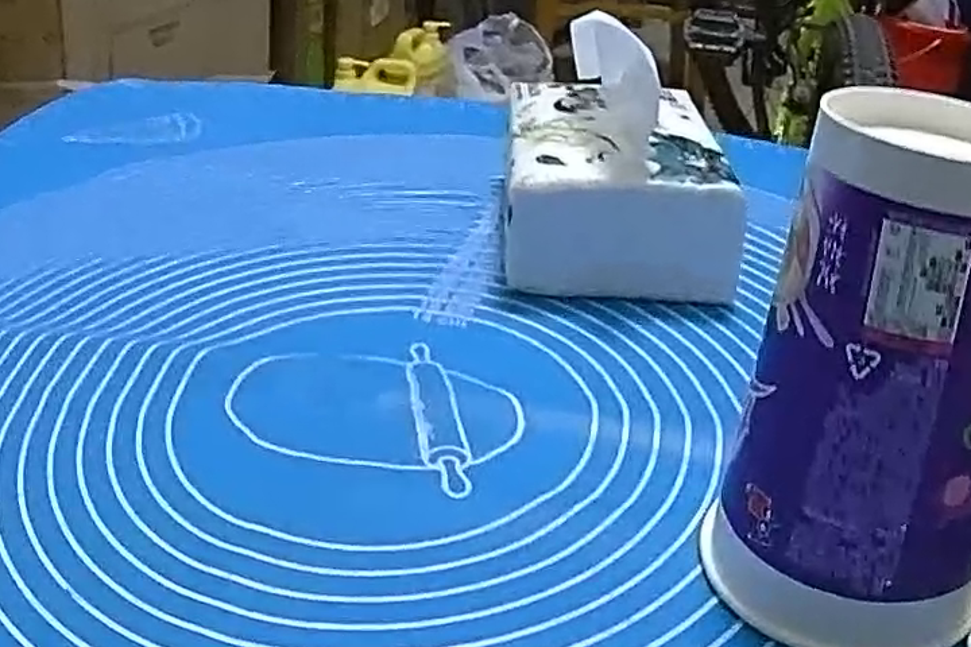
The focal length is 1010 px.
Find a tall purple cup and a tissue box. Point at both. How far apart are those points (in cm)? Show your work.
Tall purple cup: pixel (879, 418), depth ~ 21.1 cm
Tissue box: pixel (587, 229), depth ~ 36.7 cm
Offset in the image plane ~ 10.0 cm
Depth offset = 36.7 - 21.1 = 15.6 cm
Total distance = sqrt(offset in the image plane**2 + depth offset**2) = sqrt(10.0**2 + 15.6**2) = 18.5 cm
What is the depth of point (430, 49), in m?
1.712
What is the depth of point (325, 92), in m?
0.590
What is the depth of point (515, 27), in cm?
181.6
